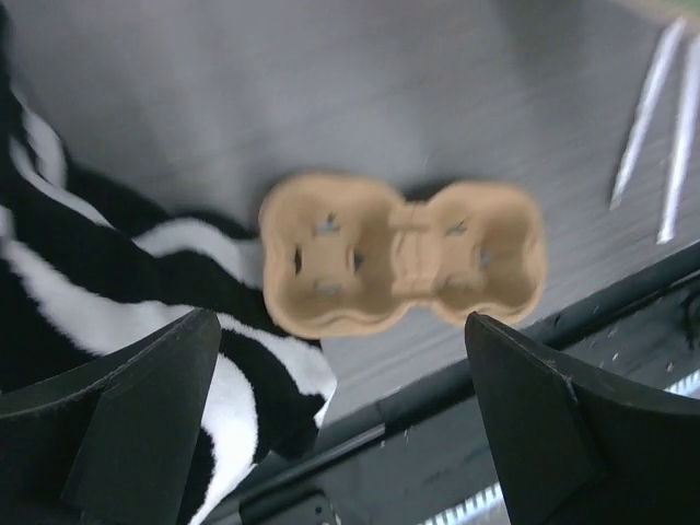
Operator: which one is more distant point (515,172) or point (299,381)
Robot: Point (515,172).
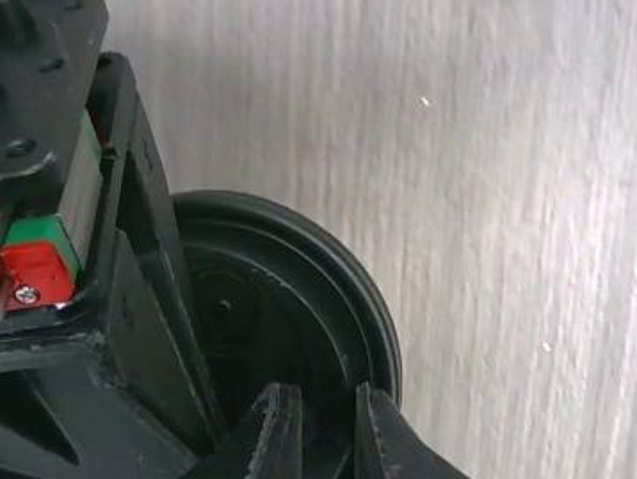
Operator: which one is more distant point (214,339) or point (59,323)
Robot: Point (214,339).
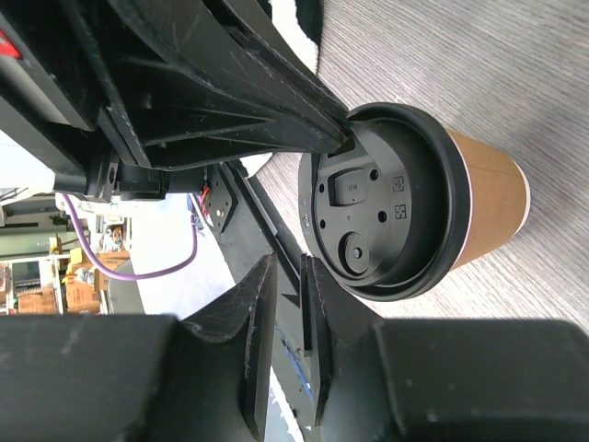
Operator: which one is more distant point (513,137) or point (311,142)
Robot: Point (513,137).
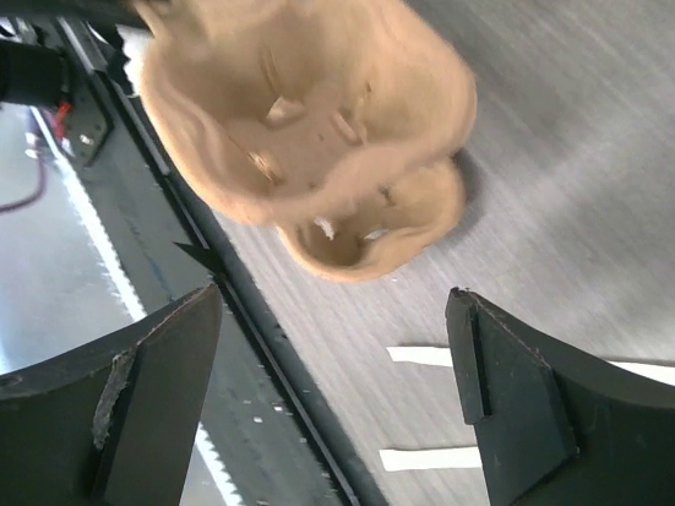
Operator: which one is more distant point (237,205) or point (246,292)
Robot: Point (246,292).
